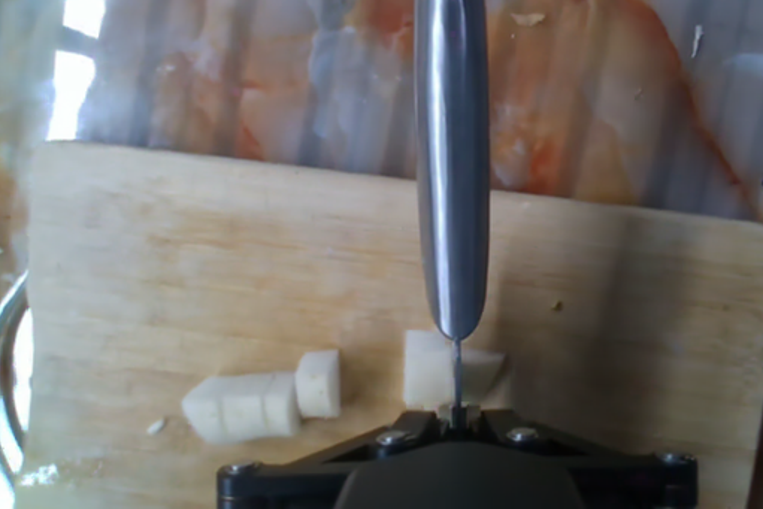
Do you know how wide the small slice is? 1.8 centimeters
Along the viewing direction, how far away is the small slice? 27.5 centimeters
Where along the depth axis is the wooden cutting board, counting from the camera? 30.1 centimeters
Along whichever side is longest, how long is the small slice? 2.7 centimeters
